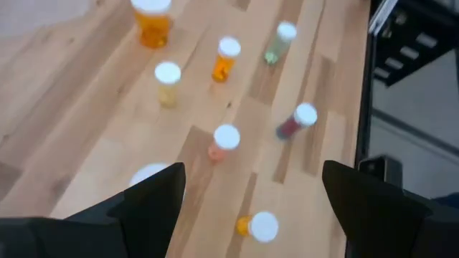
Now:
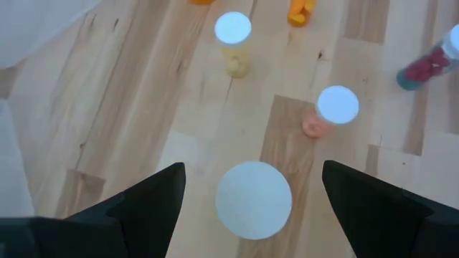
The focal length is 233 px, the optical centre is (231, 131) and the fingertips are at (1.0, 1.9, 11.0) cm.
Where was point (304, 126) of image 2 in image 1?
[209, 151]
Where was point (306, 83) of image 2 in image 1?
[216, 122]
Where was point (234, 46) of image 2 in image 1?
[166, 85]
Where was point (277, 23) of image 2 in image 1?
[204, 76]
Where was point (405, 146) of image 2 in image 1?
[274, 176]
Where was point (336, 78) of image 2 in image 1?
[238, 123]
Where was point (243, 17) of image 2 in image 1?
[177, 68]
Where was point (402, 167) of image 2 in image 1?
[271, 190]
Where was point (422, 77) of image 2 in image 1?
[287, 132]
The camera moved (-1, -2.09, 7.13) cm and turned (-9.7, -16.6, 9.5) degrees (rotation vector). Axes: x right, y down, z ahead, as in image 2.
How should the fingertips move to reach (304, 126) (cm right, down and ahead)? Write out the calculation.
Same point in image 1: (209, 151)
Lens distortion: small
Corrected for the turn = (209, 151) rotated by (9.7, 16.6, -9.5) degrees = (277, 109)
Shift in x = 277 − 304 = -27 px
Pixels from centre = 277 − 231 = 46 px
Depth = (focal length × move right − pixels from centre × move ahead) ÷ shift = (233 × (-1) − 46 × 7.13) ÷ (-27) = (-233 − 327.98) ÷ (-27) = -560.98 ÷ (-27) = 20.8 cm
Right of the camera = (x − centre x) × depth ÷ focal length = (304 − 231) × 20.8 ÷ 233 = 6.5 cm
Down from the camera = (y − centre y) × depth ÷ focal length = (126 − 131) × 20.8 ÷ 233 = -0.4 cm
Offset = (right, down, depth) − fingertips = (6.5, -0.4, 20.8) − (1.0, 1.9, 11.0) = (5.5, -2.3, 9.8) cm
Is that point where the fingertips would close? no
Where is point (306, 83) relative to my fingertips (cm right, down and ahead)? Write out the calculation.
Same point in image 1: (216, 122)
Lens distortion: small
Corrected for the turn = (216, 122) rotated by (9.7, 16.6, -9.5) degrees = (280, 78)
Shift in x = 280 − 306 = -26 px
Pixels from centre = 280 − 231 = 49 px
Depth = (focal length × move right − pixels from centre × move ahead) ÷ shift = (233 × (-1) − 49 × 7.13) ÷ (-26) = (-233 − 349.37) ÷ (-26) = -582.37 ÷ (-26) = 22.4 cm
Right of the camera = (x − centre x) × depth ÷ focal length = (306 − 231) × 22.4 ÷ 233 = 7.2 cm
Down from the camera = (y − centre y) × depth ÷ focal length = (83 − 131) × 22.4 ÷ 233 = -4.6 cm
Offset = (right, down, depth) − fingertips = (7.2, -4.6, 22.4) − (1.0, 1.9, 11.0) = (6.2, -6.5, 11.4) cm
Is that point where the fingertips would close? no
